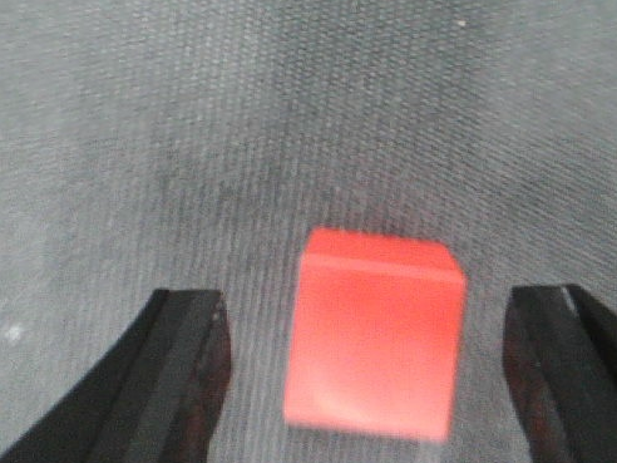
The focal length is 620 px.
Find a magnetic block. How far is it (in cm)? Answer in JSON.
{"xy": [378, 316], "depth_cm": 12.6}
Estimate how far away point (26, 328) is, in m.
0.163
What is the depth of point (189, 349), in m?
0.093
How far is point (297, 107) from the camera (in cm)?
16.0
